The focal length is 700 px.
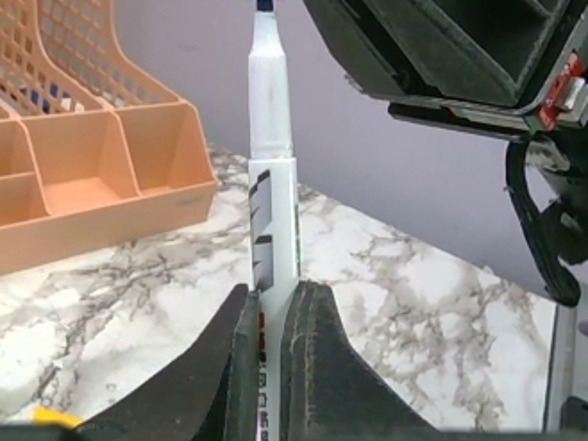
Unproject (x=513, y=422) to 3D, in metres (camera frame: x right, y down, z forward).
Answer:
(0.166, 0.153, 0.525)

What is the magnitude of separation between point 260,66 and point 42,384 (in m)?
0.346

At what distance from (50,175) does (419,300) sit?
0.332m

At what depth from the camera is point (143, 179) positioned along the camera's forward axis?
63.9cm

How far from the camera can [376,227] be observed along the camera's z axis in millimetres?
725

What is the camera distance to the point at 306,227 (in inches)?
26.86

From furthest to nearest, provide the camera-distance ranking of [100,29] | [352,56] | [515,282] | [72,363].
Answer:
[515,282], [100,29], [72,363], [352,56]

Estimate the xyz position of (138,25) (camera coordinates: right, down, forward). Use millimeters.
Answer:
(-179, -225, 809)

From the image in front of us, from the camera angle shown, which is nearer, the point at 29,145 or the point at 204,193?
the point at 29,145

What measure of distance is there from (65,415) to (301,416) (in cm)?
35.8

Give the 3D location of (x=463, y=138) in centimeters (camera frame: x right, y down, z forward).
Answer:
(17.3, -8.4, 71.1)

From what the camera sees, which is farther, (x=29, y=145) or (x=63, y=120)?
(x=63, y=120)

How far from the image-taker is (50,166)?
1.822ft

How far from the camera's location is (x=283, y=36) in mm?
744

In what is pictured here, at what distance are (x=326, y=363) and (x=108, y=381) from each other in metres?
0.375

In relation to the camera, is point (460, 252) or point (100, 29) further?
point (460, 252)

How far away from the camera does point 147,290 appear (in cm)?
53.1

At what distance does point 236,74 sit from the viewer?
2.563ft

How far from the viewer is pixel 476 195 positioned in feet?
2.386

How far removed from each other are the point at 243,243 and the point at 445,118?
1.458 feet

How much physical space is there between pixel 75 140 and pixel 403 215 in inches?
14.19

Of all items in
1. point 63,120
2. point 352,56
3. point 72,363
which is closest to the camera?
point 352,56

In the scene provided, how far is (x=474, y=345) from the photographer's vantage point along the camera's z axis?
597 millimetres
